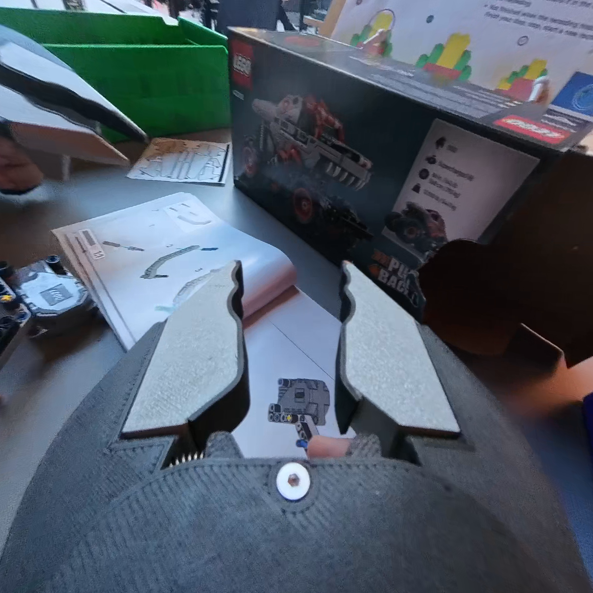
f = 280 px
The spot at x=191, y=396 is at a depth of 69 millimetres.
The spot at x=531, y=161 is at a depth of 130 millimetres.
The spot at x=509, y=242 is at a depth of 216 millimetres.
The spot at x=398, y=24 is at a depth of 275 millimetres.
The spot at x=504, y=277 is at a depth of 233 millimetres.
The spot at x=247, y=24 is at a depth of 1293 millimetres.
